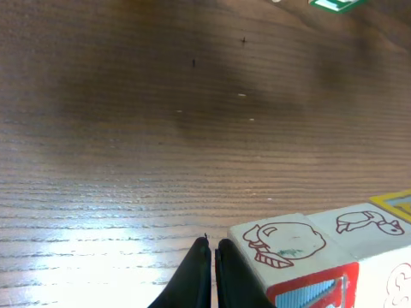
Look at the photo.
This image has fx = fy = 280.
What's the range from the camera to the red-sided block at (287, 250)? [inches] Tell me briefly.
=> The camera is separated from the red-sided block at (287, 250) by 3 inches.
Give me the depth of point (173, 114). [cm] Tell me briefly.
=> The distance from the camera to point (173, 114) is 17 centimetres.
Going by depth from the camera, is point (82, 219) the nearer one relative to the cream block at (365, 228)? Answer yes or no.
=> No
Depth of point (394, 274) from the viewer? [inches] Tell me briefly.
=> The estimated depth of point (394, 274) from the camera is 3 inches.
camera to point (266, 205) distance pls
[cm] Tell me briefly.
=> Looking through the camera, point (266, 205) is about 20 centimetres away.
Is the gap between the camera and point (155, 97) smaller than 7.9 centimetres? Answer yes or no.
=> No
